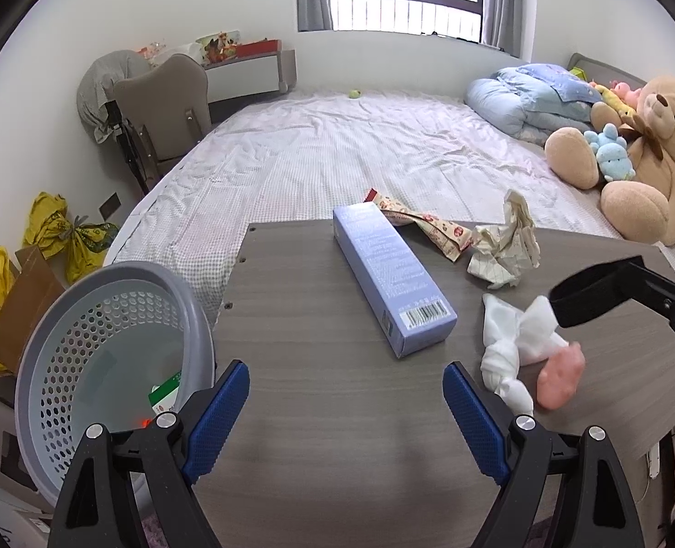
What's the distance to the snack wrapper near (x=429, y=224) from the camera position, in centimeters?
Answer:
26.4 cm
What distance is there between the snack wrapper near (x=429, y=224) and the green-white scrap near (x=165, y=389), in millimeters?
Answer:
390 mm
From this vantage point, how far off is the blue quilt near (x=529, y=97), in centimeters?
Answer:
79.5 cm
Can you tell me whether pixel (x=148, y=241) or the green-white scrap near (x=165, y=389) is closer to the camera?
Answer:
the green-white scrap near (x=165, y=389)
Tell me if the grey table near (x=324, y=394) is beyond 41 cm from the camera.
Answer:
no
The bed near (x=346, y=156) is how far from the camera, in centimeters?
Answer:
64.1 cm
